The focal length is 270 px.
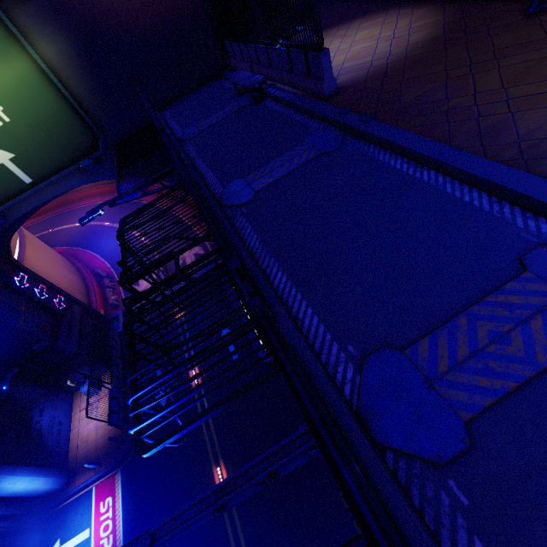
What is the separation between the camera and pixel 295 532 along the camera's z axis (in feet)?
40.0

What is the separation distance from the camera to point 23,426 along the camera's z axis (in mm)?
16516

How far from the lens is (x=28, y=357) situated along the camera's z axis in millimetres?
18016

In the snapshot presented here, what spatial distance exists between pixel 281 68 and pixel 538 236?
8.62 m

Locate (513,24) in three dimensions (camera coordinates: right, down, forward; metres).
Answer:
(5.54, -5.76, 6.32)

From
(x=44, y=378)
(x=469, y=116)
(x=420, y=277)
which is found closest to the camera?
(x=420, y=277)

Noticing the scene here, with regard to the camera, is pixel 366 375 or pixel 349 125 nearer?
pixel 366 375

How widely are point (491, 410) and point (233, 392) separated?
2716 mm

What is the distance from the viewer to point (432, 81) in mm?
5977

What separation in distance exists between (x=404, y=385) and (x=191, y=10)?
1531 cm

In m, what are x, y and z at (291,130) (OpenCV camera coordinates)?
(0.45, -3.69, 7.06)

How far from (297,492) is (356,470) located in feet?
49.2

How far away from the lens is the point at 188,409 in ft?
57.0

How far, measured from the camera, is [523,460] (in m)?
2.18

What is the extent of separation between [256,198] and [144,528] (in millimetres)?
18249

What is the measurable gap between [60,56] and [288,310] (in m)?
13.9

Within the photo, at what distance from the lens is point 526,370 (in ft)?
8.20

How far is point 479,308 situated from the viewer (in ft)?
9.68

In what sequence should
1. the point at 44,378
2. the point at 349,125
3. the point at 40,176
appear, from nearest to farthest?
the point at 349,125, the point at 40,176, the point at 44,378

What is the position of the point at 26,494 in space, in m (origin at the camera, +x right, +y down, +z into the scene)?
(-13.92, 12.43, 15.39)

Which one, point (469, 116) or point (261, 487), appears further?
point (469, 116)

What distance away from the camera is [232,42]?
11078 millimetres

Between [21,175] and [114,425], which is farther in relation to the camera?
[114,425]
